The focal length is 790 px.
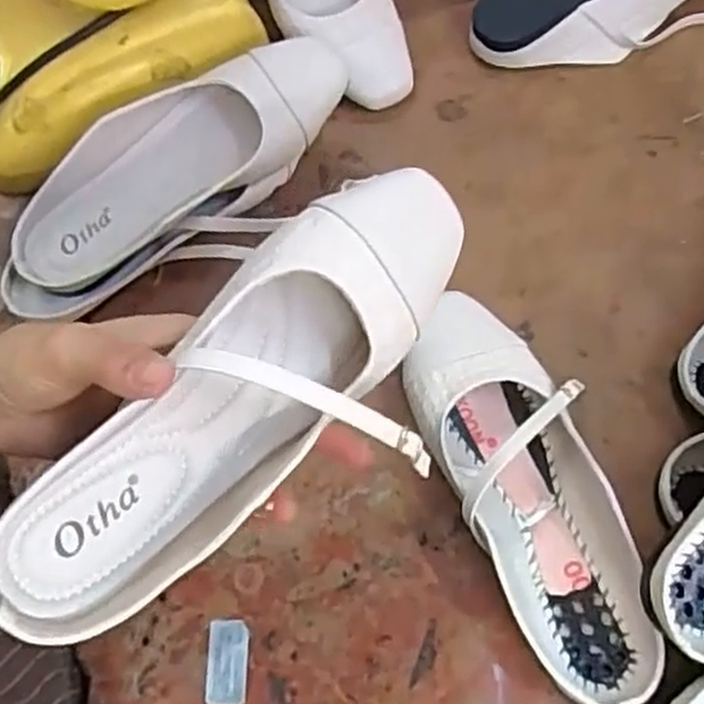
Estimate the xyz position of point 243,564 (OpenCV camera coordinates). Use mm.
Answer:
(-59, 115, 451)

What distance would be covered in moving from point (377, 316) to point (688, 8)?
42.0 cm

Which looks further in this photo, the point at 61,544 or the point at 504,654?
the point at 504,654

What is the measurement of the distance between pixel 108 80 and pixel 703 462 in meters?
0.431

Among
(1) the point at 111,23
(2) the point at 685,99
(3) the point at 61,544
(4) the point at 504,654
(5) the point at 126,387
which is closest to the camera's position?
(5) the point at 126,387

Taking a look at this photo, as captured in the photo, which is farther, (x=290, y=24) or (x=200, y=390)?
(x=290, y=24)

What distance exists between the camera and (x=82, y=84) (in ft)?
1.638

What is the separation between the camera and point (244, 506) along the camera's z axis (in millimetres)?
307

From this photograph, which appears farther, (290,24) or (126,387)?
(290,24)

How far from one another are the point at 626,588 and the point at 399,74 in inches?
14.39

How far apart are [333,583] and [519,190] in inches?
11.07

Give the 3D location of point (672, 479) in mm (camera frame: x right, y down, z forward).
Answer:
(181, 71, 443)

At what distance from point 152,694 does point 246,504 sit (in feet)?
0.587

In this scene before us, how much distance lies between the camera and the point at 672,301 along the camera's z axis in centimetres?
49.4

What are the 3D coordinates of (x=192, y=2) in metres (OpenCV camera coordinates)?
(-0.108, -0.236, 0.520)

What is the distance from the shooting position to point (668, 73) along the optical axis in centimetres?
55.2

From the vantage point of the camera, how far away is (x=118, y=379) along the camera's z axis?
0.902ft

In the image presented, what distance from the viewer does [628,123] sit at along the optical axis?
0.540 metres

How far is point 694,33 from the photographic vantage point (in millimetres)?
563

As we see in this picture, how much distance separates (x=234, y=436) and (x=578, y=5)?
41.3cm

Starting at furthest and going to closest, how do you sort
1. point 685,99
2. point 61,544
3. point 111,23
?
point 685,99, point 111,23, point 61,544

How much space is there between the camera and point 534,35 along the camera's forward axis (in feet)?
1.778

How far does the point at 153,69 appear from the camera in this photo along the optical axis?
51.0cm
